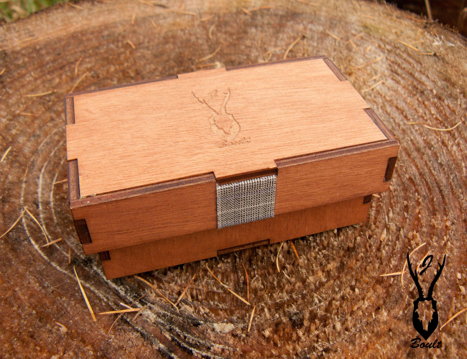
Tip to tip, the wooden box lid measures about 6 inches.
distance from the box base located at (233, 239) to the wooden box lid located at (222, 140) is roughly 2 inches
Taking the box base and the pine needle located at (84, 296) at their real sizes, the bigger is the box base.
